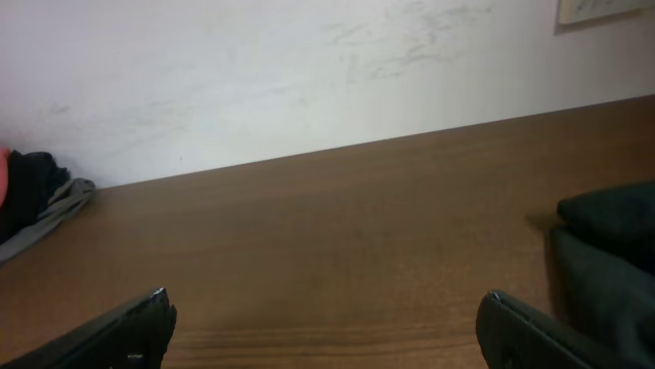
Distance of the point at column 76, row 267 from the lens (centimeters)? 46.1 cm
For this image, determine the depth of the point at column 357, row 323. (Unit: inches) 11.4 in
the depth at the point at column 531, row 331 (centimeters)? 7.1 cm
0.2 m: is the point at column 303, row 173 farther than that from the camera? yes
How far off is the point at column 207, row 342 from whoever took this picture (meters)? 0.304 m
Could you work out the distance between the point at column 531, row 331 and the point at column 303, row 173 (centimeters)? 50.2 cm
